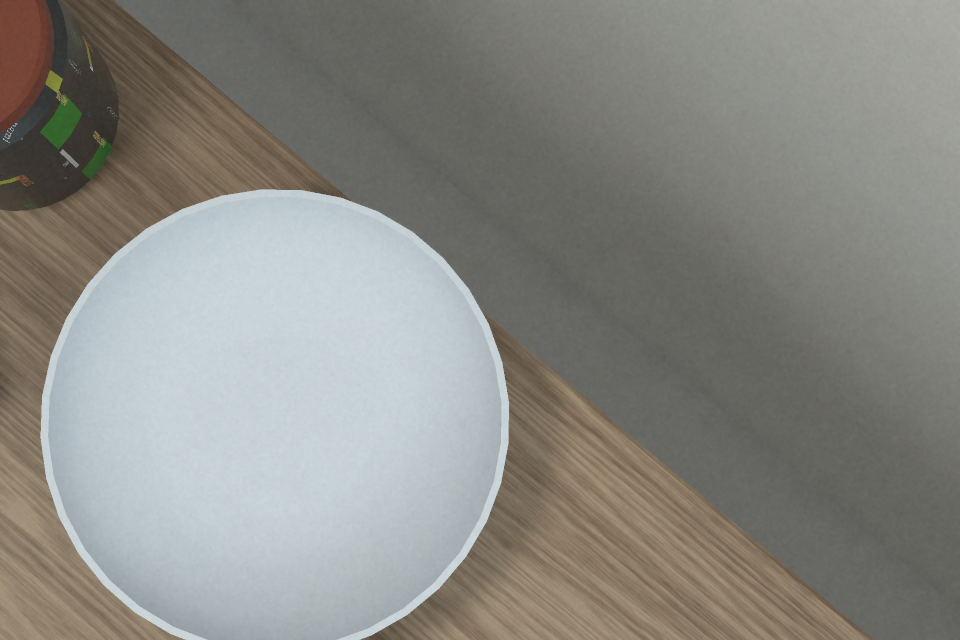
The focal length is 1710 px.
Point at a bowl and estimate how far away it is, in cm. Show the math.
Position in the image: (274, 420)
Endpoints: (41, 415), (508, 415)
Span in pixels = 508 − 41 = 467 px
True span ≈ 18.6 cm
Depth = focal length × true span ÷ span in pixels = 1710 × 18.6 ÷ 467 = 68.1 cm
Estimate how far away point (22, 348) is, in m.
0.730
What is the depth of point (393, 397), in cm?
72.8
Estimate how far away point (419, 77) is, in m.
1.282
